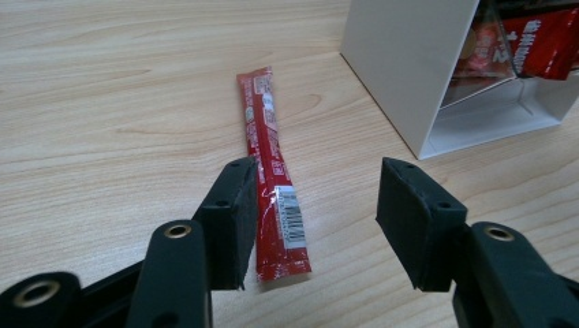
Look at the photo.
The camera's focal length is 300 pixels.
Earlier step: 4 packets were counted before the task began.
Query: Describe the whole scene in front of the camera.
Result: A slim red packet with a barcode lies on a light wood-grain surface, with black gripper fingers reaching in from the bottom of the view. At the upper right is a white open container with more red packaging inside it.
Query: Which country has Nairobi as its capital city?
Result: Kenya
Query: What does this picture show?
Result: It shows a robot gripper above a light wooden surface with a narrow red packet on it and a white container of red packaging nearby.
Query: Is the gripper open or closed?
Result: It is open.
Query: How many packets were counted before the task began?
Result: There were 4 packets counted before the task began.
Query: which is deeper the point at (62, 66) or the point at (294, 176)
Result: the point at (62, 66)
